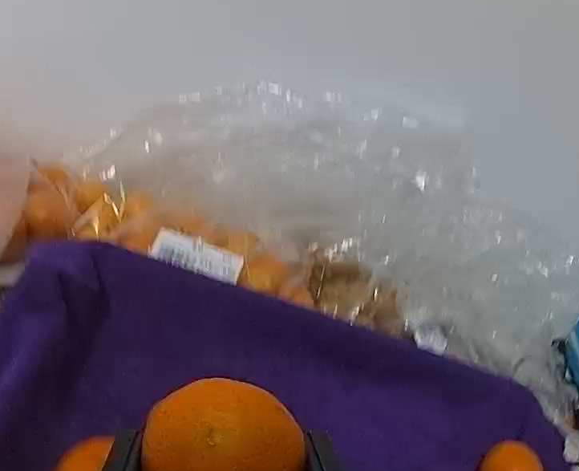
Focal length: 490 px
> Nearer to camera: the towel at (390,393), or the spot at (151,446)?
spot at (151,446)
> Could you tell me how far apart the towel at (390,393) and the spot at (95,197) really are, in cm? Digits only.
22.6
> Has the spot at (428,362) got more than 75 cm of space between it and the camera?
no
